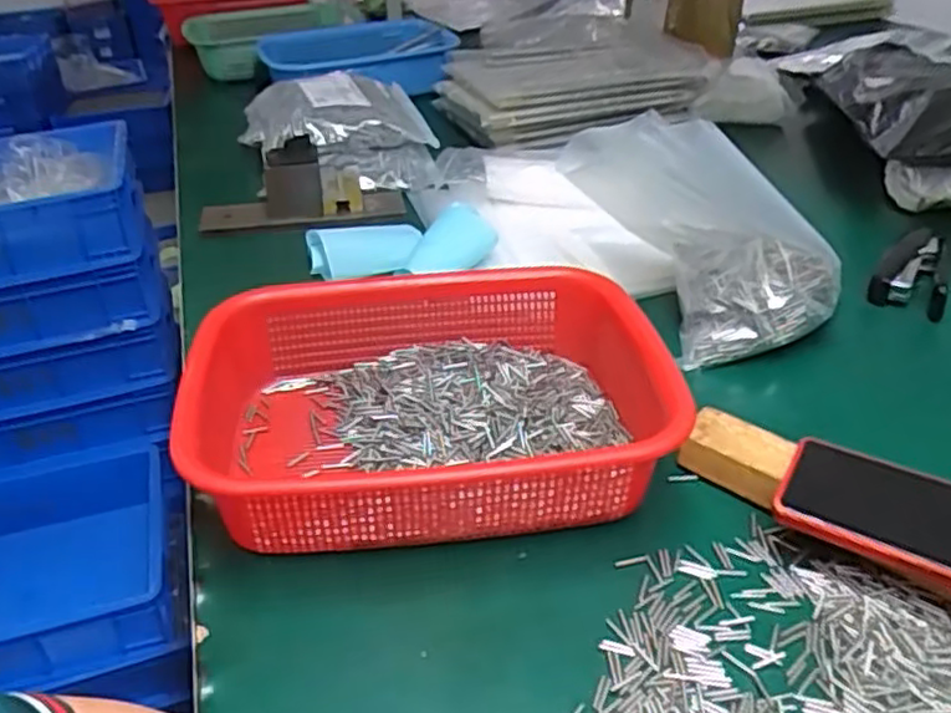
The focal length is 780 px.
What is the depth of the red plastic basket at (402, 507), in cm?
50.2
